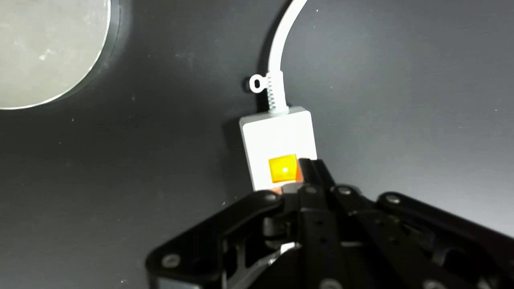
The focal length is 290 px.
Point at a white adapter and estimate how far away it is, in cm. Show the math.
Pixel: (277, 133)
Edges: (246, 155), (314, 140)
Size in pixels = sqrt((314 - 246)^2 + (155 - 140)^2) = 70 px
Actual size: about 5.0 cm
Distance = focal length * actual size / size in pixels = 290 * 5.0 / 70 = 20.7 cm
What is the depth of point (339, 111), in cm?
24.8
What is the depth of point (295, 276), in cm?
8.2
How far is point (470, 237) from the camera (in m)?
0.098
